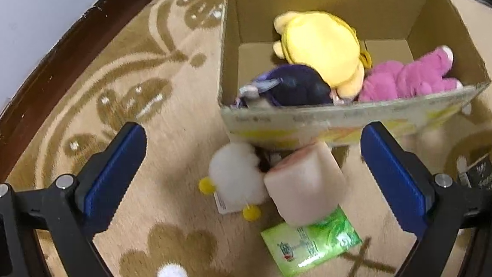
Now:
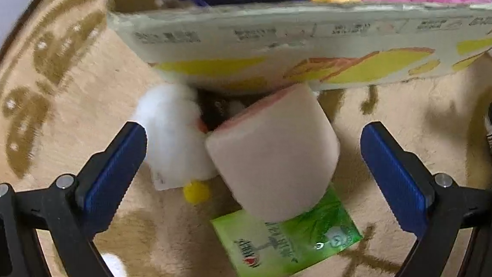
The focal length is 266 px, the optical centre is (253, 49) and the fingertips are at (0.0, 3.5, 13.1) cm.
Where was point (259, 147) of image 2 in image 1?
[298, 182]
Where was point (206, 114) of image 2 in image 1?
[262, 161]
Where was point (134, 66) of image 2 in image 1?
[200, 128]
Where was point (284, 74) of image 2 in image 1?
[311, 137]
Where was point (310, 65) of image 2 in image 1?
[328, 132]
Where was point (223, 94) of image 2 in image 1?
[270, 149]
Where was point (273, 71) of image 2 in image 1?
[305, 135]
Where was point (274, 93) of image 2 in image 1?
[302, 149]
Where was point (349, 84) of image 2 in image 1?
[353, 141]
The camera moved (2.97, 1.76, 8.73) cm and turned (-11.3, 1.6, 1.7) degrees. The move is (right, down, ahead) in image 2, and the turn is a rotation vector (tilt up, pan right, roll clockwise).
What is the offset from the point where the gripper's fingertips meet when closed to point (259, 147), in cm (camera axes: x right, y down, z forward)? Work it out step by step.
Match in image 1: (298, 182)
Lens distortion: too large to triangulate
Estimated depth ≈ 10.7 cm
Right of the camera ≈ 0.3 cm
Down from the camera ≈ 4.1 cm
Offset = (right, down, depth) - fingertips = (0.3, 4.1, 10.7) - (0.0, 3.5, 13.1) = (0.3, 0.6, -2.4) cm
Is that point where the fingertips would close? yes
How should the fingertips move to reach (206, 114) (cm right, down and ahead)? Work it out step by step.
Match in image 1: (262, 161)
Lens distortion: small
Without the rotation = (262, 161) rotated by (11.3, -1.6, -1.7) degrees = (257, 103)
Shift in x = 257 - 206 = 51 px
Pixels from centre = 257 - 253 = 4 px
Depth = (focal length × move right - pixels from centre × move ahead) / shift = (266 × 2.97 - 4 × 8.73) / 51 = (790.02 - 34.92) / 51 = 755.1 / 51 = 14.8 cm
Right of the camera ≈ -2.7 cm
Down from the camera ≈ 3.8 cm
Offset = (right, down, depth) - fingertips = (-2.7, 3.8, 14.8) - (0.0, 3.5, 13.1) = (-2.7, 0.3, 1.7) cm
Is that point where the fingertips would close? no
